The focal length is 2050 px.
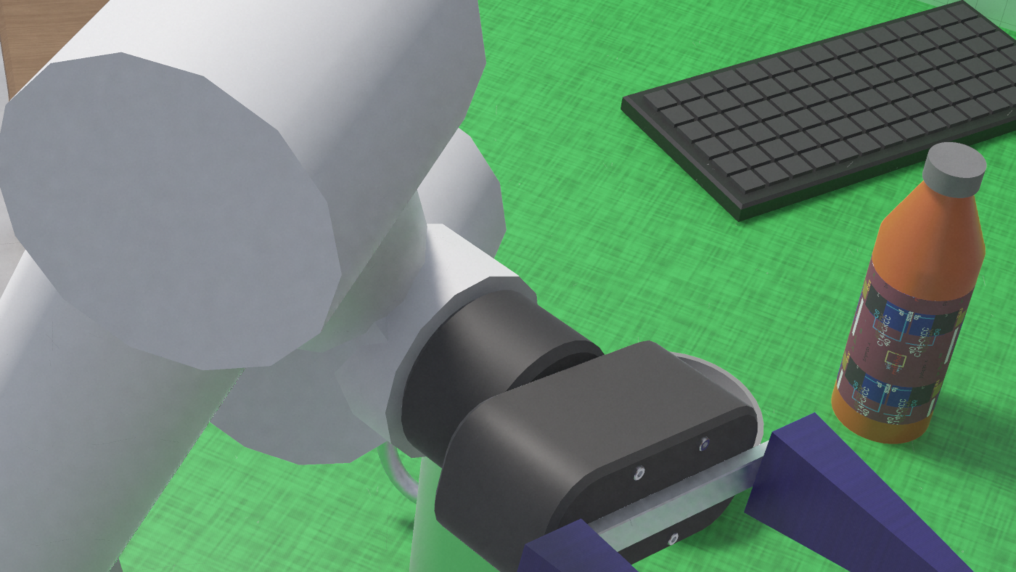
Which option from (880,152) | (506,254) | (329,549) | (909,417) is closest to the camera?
(329,549)

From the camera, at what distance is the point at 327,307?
0.522 metres

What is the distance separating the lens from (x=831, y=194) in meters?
1.307

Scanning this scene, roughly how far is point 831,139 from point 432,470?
478 millimetres

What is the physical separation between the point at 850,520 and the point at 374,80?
0.252 m

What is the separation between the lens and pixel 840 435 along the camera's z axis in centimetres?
113.6

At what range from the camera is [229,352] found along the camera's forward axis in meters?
0.544

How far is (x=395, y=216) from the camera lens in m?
0.562

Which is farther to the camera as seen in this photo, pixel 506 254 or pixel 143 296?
pixel 506 254

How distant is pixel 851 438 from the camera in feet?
3.724

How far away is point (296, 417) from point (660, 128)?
62.6 centimetres

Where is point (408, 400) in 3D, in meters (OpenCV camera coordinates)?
(-0.034, 0.039, 0.698)

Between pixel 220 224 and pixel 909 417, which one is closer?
pixel 220 224

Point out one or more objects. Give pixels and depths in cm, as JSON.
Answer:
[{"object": "bottle", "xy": [914, 302], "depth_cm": 107.0}]

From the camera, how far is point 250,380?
73.2 centimetres

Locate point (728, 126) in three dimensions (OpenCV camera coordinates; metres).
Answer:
(0.142, -0.103, 1.322)

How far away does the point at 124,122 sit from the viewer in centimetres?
50.8

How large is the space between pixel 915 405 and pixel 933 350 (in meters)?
0.040
